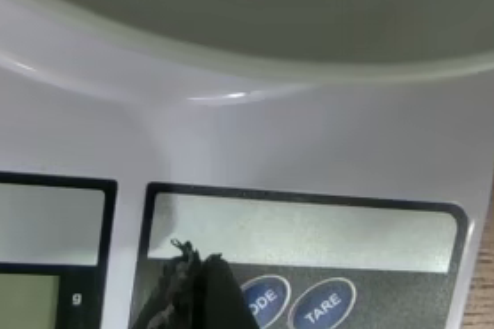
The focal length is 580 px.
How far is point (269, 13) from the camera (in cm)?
8.8
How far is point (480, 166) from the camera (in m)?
0.12
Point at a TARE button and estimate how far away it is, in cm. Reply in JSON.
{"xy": [320, 312], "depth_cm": 11.9}
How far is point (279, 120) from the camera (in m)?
0.11
